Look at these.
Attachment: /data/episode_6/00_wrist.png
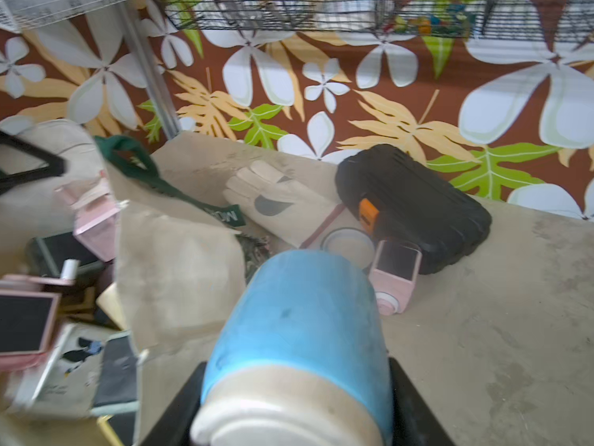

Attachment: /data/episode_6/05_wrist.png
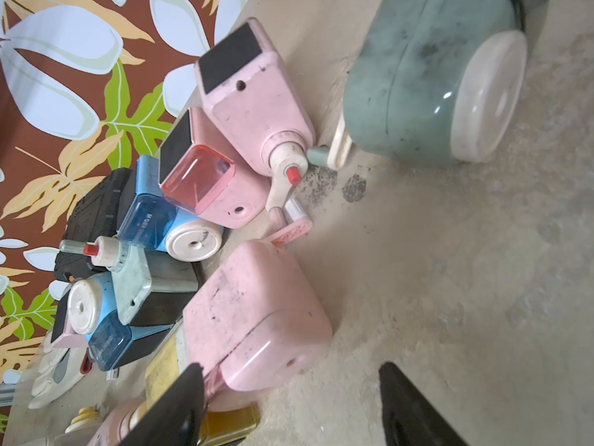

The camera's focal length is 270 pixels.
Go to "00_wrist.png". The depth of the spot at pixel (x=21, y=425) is 21.9 cm.
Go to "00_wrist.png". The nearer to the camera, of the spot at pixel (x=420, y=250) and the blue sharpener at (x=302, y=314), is the blue sharpener at (x=302, y=314).
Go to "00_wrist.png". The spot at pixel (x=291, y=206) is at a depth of 52.3 cm.
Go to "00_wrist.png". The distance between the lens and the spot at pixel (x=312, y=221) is 49.5 cm.
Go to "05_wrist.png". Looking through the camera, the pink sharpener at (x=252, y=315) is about 13.5 cm away.
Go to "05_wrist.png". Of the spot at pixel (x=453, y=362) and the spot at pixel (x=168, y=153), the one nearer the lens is the spot at pixel (x=453, y=362).
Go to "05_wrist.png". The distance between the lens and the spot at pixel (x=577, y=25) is 13.2 cm.
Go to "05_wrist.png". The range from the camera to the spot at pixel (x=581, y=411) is 9.9 cm.
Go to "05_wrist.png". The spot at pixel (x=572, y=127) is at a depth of 12.3 cm.
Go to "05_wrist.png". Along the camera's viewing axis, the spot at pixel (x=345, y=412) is 14.8 cm out.
